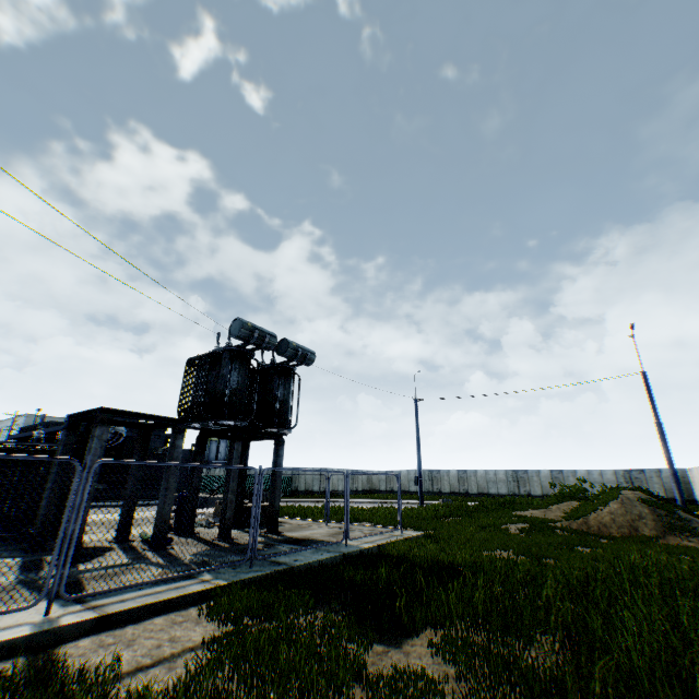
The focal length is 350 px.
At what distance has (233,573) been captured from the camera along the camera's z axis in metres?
7.43

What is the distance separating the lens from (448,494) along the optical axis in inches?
1834

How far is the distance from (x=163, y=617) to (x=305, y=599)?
224 cm

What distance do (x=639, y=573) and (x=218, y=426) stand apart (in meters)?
12.9

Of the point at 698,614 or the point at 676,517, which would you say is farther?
the point at 676,517

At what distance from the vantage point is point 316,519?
57.5 feet

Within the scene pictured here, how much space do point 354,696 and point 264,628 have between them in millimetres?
1628

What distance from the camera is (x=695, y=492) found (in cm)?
3244

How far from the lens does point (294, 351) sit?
1482cm

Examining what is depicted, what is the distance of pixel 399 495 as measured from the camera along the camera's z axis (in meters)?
14.0

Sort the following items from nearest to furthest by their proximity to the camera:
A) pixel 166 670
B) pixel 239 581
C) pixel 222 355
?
pixel 166 670 → pixel 239 581 → pixel 222 355

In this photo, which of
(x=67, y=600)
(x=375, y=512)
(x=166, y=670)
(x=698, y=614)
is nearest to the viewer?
(x=166, y=670)

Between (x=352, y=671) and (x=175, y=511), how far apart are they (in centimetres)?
1174

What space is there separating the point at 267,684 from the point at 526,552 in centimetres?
935

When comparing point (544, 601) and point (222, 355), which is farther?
point (222, 355)

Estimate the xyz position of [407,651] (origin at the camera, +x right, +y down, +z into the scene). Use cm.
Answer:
(76, 392, 454)

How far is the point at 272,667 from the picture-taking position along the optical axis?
387cm

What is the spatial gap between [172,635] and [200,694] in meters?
2.23

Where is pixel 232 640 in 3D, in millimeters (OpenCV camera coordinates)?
(-1527, 3787, 4547)

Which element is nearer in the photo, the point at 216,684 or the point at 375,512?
the point at 216,684

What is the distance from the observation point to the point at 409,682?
3756 mm

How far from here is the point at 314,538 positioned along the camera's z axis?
39.4 ft

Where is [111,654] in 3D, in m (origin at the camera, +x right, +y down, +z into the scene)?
(-2.95, 3.79, 4.34)
